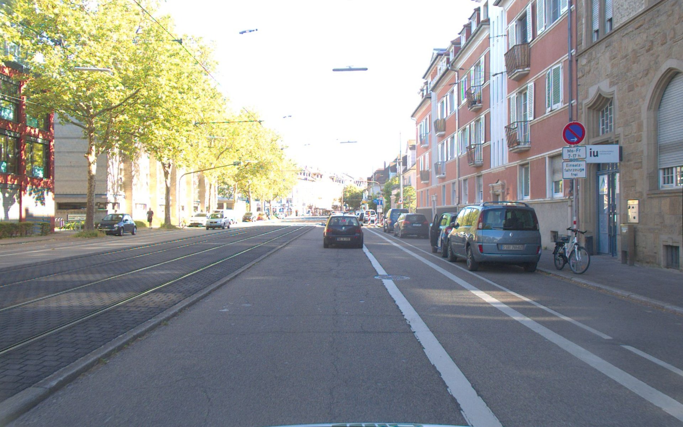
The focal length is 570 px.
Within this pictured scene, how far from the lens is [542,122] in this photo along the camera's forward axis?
2282 cm

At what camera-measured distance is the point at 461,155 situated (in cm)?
3769

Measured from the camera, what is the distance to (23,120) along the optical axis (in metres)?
37.4

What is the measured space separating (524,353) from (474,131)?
2876cm

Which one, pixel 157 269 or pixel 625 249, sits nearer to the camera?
pixel 157 269

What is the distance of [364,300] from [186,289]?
10.6 feet

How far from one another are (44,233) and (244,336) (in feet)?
114

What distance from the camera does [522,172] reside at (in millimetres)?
25853

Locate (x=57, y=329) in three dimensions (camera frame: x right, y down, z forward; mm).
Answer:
(-3432, 1345, 6795)

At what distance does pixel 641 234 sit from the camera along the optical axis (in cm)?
1553

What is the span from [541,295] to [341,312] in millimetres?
4468

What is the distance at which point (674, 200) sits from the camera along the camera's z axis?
45.8 feet

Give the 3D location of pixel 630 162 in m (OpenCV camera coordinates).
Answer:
(7.92, -1.26, 16.04)

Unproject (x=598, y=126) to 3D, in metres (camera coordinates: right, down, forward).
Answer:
(8.18, -2.58, 18.68)

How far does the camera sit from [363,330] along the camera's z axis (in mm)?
7494

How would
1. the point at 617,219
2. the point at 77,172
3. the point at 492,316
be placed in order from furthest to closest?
1. the point at 77,172
2. the point at 617,219
3. the point at 492,316

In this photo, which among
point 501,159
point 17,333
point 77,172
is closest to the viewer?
point 17,333

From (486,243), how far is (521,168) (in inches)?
474

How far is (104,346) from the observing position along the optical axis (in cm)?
610

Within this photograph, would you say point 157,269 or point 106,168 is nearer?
point 157,269

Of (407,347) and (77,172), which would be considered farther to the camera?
(77,172)

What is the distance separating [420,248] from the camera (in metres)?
24.7

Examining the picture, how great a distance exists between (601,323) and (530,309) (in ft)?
4.31
